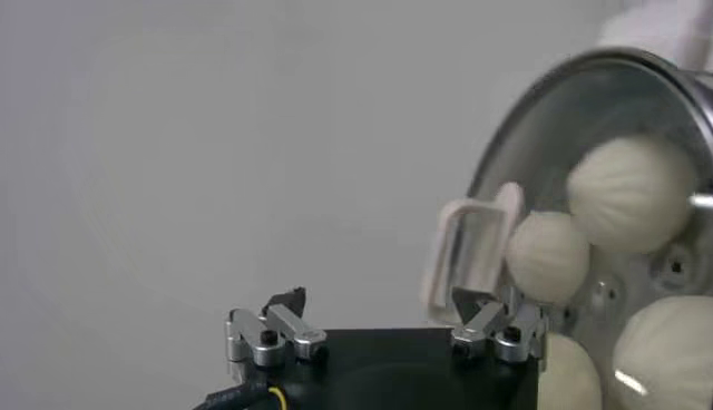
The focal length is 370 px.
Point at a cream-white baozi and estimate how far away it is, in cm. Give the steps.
Pixel: (548, 246)
Opposite edges: (529, 295), (569, 215)
Span in pixels = √((569 − 529)² + (295 − 215)²) = 89 px
Real span ≈ 7.4 cm
Depth = focal length × real span ÷ span in pixels = 370 × 7.4 ÷ 89 = 30.8 cm
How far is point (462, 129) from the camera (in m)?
0.54
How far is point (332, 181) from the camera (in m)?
0.54
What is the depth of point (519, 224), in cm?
31.9
